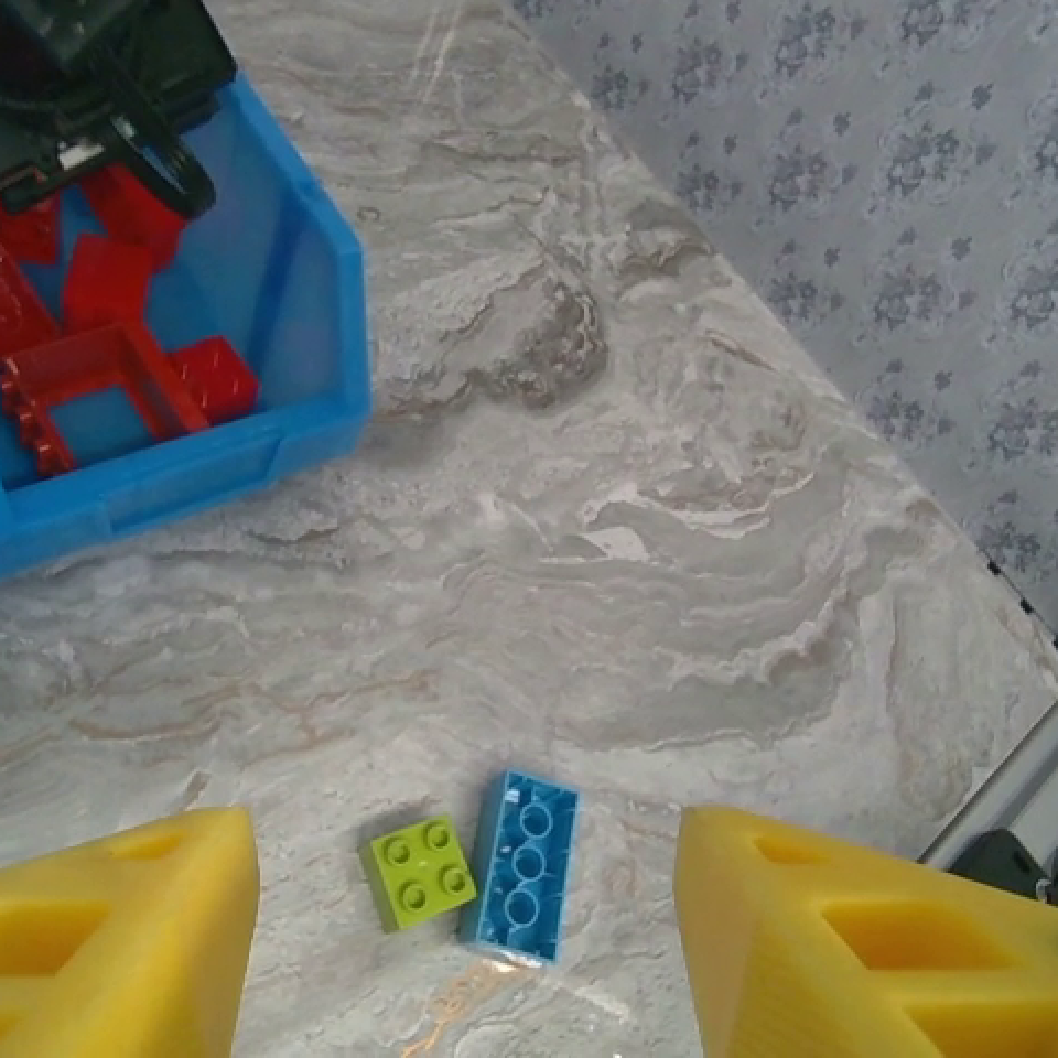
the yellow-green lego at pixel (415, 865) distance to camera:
30.9 cm
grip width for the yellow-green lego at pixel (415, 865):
3.5 cm
